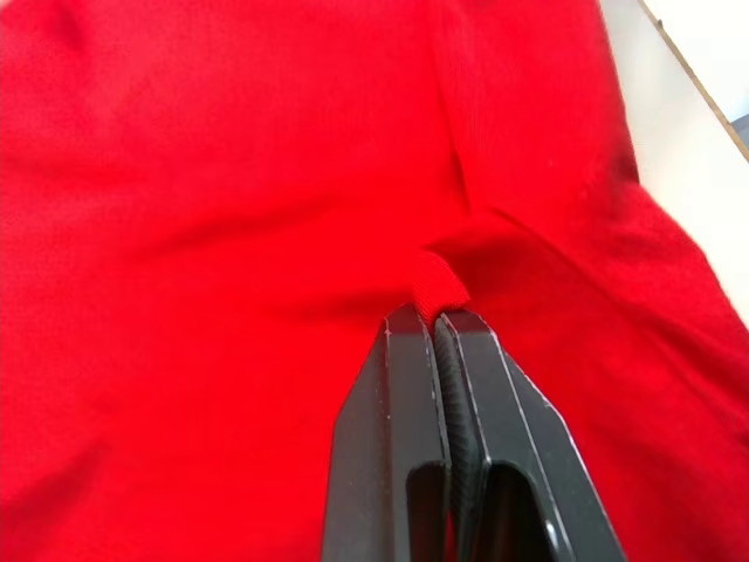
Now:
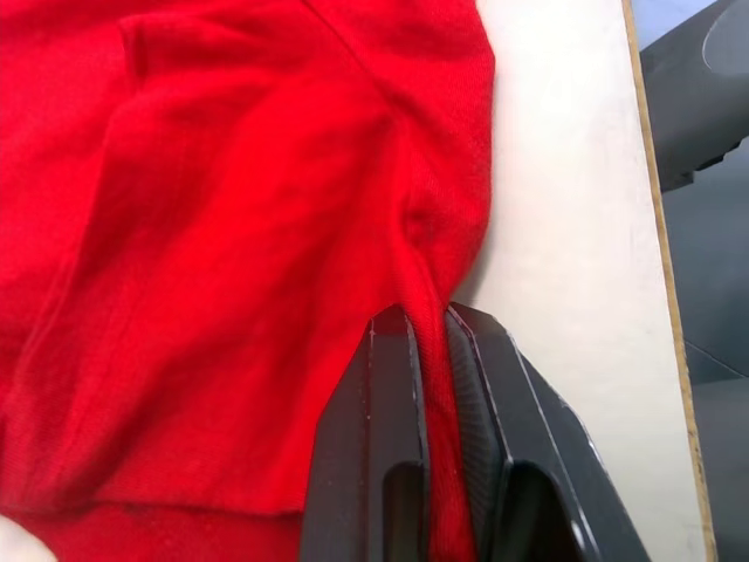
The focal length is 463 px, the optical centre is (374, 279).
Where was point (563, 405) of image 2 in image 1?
on the gripper
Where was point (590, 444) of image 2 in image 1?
on the gripper
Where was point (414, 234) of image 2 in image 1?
moved
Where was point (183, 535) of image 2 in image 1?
out of view
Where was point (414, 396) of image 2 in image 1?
on the gripper
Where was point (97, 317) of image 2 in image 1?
out of view
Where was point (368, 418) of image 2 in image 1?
on the gripper
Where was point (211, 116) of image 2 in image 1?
hidden
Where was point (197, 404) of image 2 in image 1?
out of view
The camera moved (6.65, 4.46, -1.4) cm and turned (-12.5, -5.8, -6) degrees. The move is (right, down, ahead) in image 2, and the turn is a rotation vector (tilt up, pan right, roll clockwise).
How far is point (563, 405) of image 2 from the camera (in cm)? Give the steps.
In image 1: it moves with the camera, so can't triangulate
Depth by eye ≈ 6.5 cm
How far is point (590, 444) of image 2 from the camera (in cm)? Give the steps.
In image 1: it moves with the camera, so can't triangulate
Depth by eye ≈ 6.2 cm
